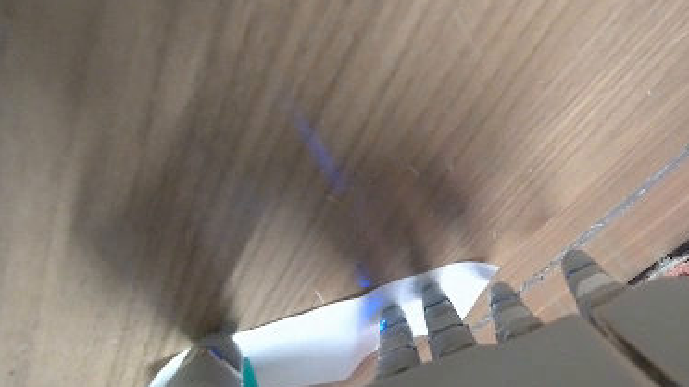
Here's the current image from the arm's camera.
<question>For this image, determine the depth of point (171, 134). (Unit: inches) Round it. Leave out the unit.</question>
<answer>4</answer>
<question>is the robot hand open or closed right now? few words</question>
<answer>open, thumb and fingers apart</answer>
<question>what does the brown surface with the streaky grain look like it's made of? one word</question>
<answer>wood</answer>
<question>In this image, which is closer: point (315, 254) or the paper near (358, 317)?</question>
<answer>point (315, 254)</answer>
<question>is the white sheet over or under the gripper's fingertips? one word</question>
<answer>under</answer>
